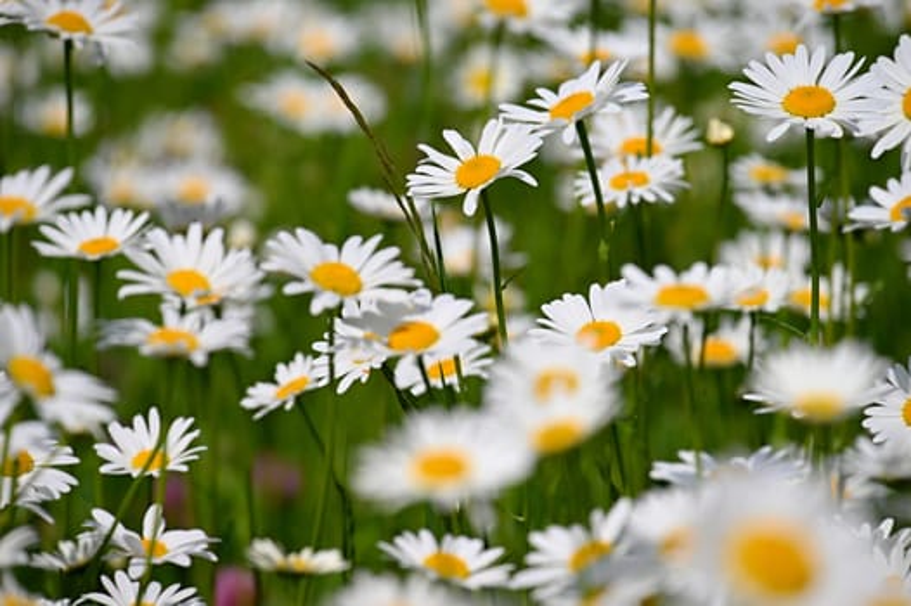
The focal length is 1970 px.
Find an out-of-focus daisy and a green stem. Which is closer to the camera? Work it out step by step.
Out-of-focus daisy: at (442, 459), depth: about 47.4 cm
Green stem: at (496, 267), depth: about 60.8 cm
Comparison: 47.4 < 60.8
Closer: out-of-focus daisy
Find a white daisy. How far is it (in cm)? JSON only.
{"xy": [475, 163], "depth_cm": 62.8}
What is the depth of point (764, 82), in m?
0.631
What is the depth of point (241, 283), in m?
0.639
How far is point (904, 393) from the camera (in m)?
0.605
